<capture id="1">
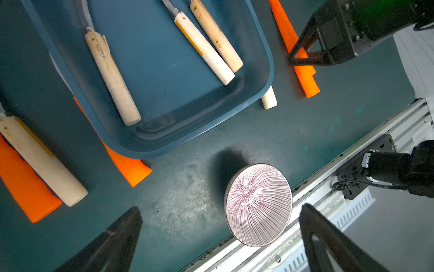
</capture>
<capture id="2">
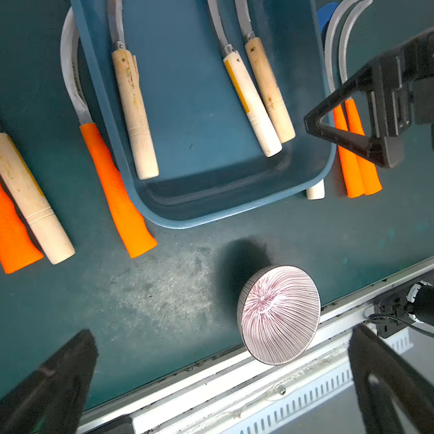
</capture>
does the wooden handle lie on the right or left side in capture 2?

Left.

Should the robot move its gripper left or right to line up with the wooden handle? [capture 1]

Left.

